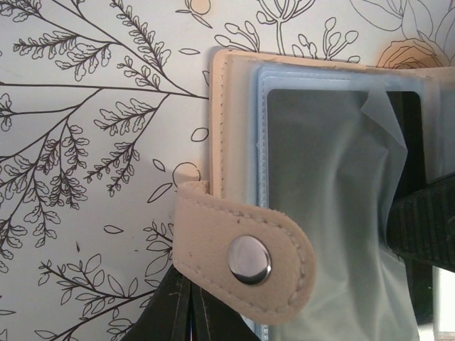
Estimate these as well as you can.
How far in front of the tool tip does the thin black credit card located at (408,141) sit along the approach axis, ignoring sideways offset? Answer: It's 0.035 m.
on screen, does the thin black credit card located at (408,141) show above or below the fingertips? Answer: The thin black credit card located at (408,141) appears above the fingertips in the image.
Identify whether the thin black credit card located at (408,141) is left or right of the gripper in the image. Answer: Easy: right.
